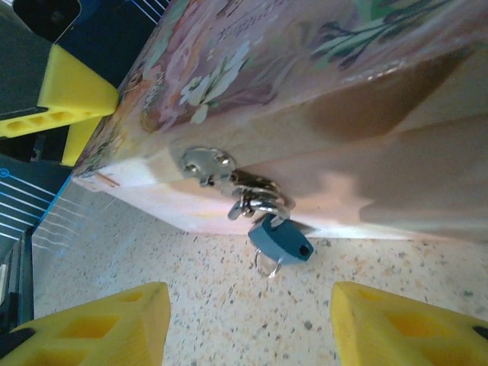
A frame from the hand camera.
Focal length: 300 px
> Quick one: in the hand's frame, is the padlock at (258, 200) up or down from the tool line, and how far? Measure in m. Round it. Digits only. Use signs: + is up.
0.02
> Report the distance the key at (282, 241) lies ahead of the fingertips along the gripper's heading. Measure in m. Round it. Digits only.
0.03
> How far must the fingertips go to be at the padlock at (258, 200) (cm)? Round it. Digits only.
3
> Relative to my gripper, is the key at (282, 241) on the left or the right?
right
